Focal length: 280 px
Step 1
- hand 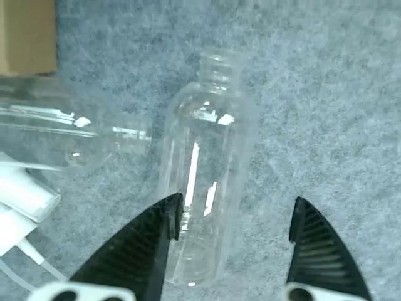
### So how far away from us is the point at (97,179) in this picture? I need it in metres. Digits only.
0.16

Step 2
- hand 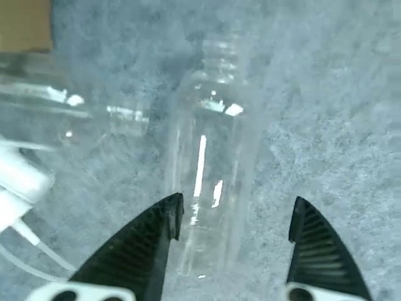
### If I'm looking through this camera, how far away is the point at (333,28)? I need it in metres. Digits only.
0.13

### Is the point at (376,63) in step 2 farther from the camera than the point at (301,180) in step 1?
No

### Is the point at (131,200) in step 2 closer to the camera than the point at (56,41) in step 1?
No

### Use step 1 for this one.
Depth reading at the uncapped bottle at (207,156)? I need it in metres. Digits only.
0.16

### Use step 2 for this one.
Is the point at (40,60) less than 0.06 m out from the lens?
No

